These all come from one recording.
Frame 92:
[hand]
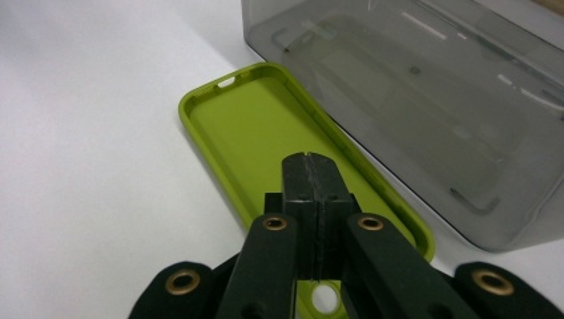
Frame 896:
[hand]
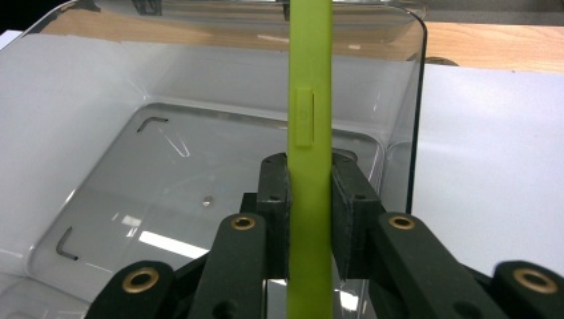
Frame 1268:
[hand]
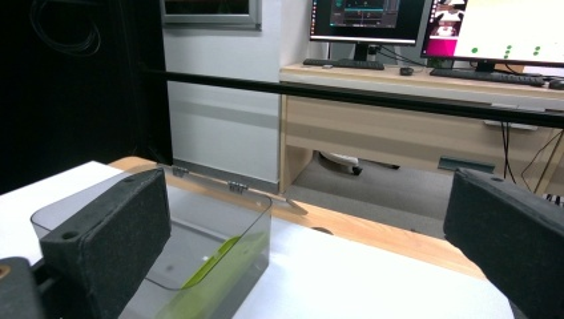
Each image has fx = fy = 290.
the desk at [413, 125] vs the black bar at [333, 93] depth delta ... 22.2 cm
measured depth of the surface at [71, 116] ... 136.8 cm
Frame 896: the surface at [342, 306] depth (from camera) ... 15.3 cm
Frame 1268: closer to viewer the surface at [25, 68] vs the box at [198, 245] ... the box at [198, 245]
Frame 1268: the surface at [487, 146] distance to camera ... 121.0 cm
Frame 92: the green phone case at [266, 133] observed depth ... 17.7 cm
